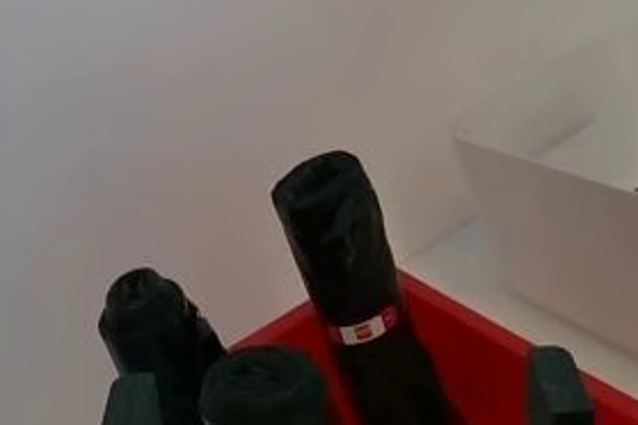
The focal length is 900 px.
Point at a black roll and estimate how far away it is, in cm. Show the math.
Position in the image: (325, 199)
Edge pixels: (324, 322), (401, 292)
Apparent size = sqrt((401 - 324)**2 + (322 - 292)**2) = 83 px
Physical size ~ 3.8 cm
Depth = focal length * physical size / apparent size = 900 * 3.8 / 83 = 41.2 cm
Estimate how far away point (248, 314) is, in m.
0.582
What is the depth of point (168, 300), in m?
0.360
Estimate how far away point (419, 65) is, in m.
0.610
